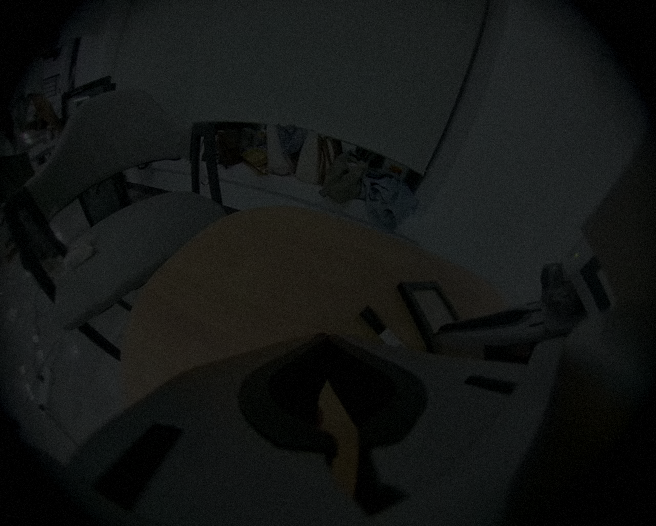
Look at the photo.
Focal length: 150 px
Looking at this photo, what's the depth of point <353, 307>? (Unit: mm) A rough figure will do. 209
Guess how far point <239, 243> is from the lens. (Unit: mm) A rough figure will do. 236
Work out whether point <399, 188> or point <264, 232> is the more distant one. point <399, 188>
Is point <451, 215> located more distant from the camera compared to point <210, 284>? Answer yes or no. yes
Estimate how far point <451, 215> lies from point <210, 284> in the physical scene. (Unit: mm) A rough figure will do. 999
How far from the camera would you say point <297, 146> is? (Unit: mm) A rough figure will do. 637
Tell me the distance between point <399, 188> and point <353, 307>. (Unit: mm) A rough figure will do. 851
